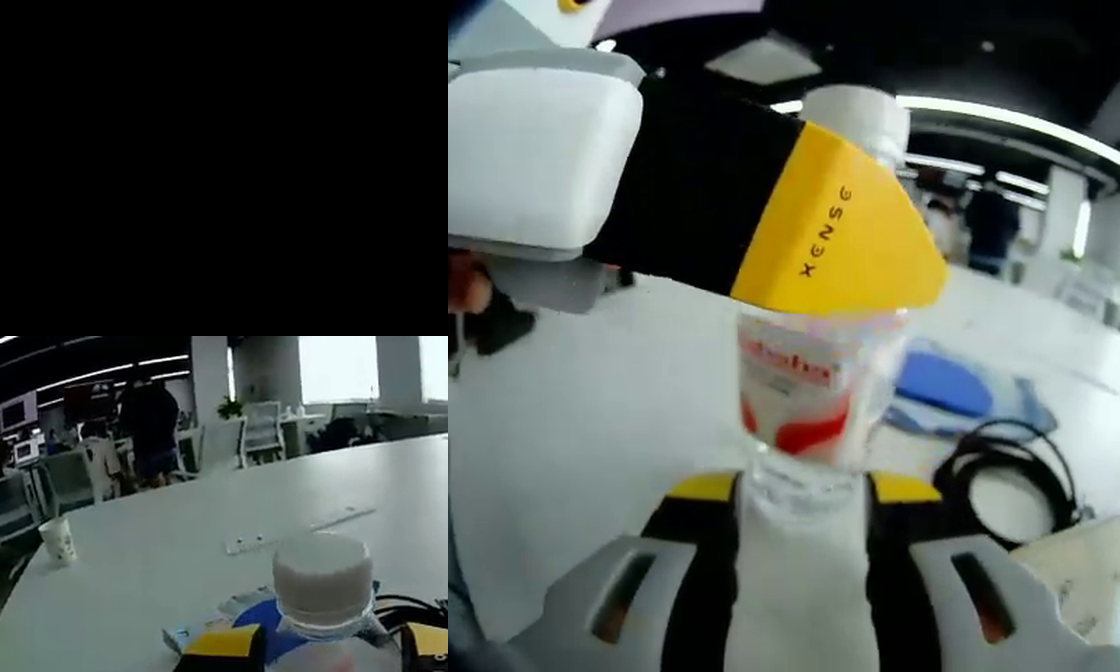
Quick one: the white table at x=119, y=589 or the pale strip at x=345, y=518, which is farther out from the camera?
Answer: The pale strip
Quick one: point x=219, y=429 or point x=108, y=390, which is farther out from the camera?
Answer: Point x=108, y=390
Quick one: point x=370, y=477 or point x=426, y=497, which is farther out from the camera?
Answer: Point x=370, y=477
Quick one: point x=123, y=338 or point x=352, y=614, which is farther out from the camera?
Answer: Point x=123, y=338
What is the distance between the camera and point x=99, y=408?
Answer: 3029 millimetres
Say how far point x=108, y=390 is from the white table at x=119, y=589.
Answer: 3128 millimetres
